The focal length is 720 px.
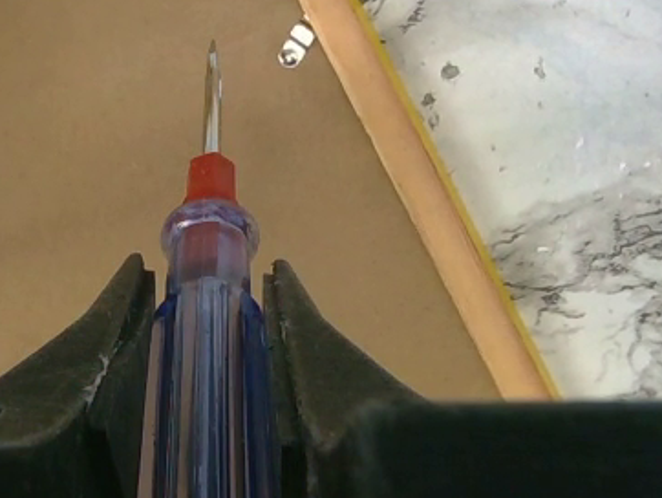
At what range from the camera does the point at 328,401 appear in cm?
7.9

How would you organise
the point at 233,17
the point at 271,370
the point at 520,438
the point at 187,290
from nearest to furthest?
the point at 520,438, the point at 271,370, the point at 187,290, the point at 233,17

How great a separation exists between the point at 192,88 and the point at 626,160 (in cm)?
15.0

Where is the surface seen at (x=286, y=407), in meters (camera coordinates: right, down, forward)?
(-0.005, 0.016, 0.076)

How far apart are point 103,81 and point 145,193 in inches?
1.79

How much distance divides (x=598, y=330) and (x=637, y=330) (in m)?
0.01

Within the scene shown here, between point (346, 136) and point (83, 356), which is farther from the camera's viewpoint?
point (346, 136)

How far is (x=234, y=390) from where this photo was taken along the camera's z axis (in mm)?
108

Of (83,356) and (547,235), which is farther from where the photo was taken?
(547,235)

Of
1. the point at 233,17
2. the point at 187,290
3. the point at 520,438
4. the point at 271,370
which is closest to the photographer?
the point at 520,438

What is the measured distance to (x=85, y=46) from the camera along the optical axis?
0.841 feet

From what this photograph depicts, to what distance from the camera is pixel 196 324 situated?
11.5 cm

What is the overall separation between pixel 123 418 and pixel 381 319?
0.21m

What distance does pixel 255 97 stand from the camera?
0.832ft

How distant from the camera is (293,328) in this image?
103 millimetres

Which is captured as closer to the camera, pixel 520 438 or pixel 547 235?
pixel 520 438

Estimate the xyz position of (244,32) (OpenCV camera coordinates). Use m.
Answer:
(-0.031, -0.077, 0.247)

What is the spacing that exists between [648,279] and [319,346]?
189mm

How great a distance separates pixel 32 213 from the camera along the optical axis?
28.1 cm

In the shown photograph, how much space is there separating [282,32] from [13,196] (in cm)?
13.0

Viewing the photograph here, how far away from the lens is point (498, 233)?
258 mm

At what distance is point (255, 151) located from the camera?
260mm

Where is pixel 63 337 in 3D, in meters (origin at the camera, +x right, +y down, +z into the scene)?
(-0.037, 0.012, 0.097)
